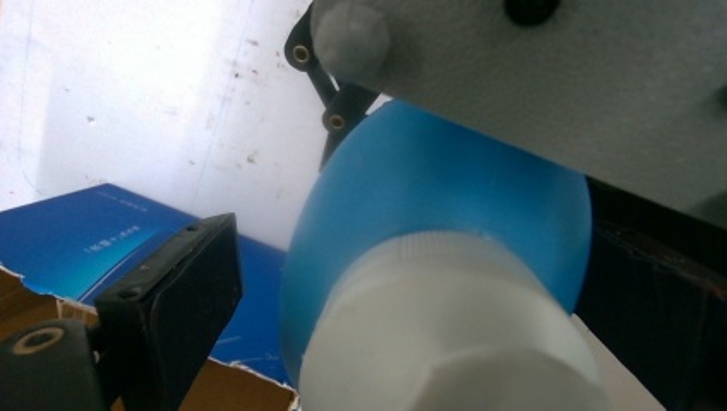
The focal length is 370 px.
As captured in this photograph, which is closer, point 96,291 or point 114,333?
point 114,333

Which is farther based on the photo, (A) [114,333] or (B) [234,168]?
(B) [234,168]

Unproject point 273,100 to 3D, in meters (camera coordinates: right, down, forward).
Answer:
(-0.082, -0.096, 0.336)

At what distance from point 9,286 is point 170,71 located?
222mm

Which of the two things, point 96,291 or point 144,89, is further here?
point 144,89

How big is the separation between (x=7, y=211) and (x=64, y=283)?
92 mm

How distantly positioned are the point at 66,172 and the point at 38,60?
0.337 feet

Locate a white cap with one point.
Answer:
(444,334)

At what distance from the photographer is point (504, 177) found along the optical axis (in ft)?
0.231

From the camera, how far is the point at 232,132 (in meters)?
0.346

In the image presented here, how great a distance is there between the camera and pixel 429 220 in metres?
0.067

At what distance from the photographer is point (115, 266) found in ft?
0.847

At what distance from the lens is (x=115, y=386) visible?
62mm

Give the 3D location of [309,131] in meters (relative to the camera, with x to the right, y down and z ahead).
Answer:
(-0.050, -0.069, 0.343)

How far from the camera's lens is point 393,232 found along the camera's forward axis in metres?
0.069

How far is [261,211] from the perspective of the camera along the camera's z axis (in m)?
0.368

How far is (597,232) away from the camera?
0.277ft
